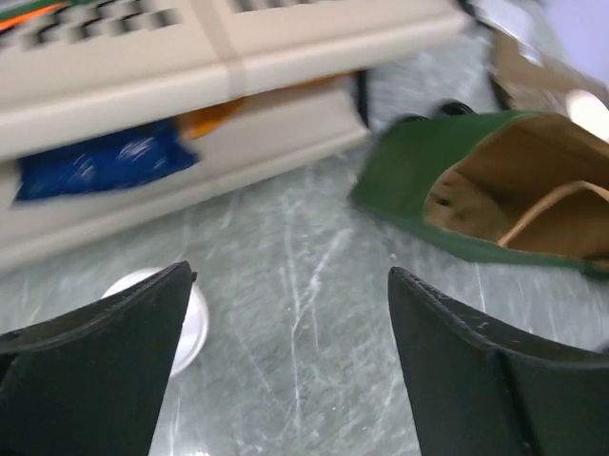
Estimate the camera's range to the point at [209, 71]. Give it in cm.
Maybe 24.3 cm.
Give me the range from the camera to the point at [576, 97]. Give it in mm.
Approximately 554 mm.
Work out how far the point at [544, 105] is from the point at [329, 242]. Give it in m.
It's about 0.491 m.
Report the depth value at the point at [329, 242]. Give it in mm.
I'd say 489 mm.
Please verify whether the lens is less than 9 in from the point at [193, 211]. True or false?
false
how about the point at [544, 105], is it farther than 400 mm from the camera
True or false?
true
